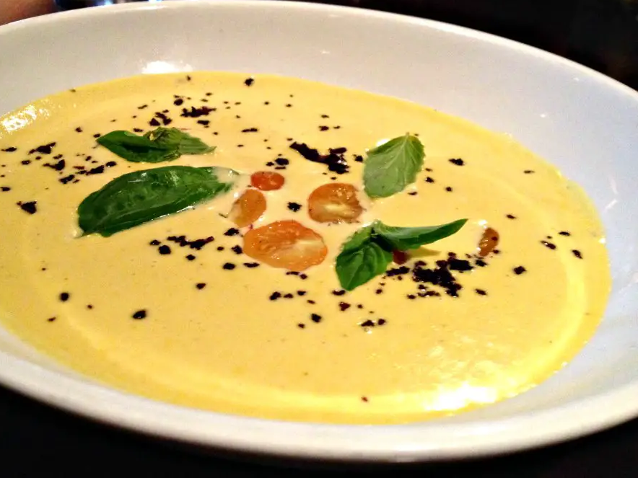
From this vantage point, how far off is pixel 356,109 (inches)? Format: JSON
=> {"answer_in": 13.9}
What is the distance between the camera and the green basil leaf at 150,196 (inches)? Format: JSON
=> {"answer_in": 11.3}
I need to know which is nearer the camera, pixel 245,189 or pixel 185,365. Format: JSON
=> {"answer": "pixel 185,365"}
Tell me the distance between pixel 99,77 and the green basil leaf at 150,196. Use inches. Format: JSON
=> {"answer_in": 3.7}
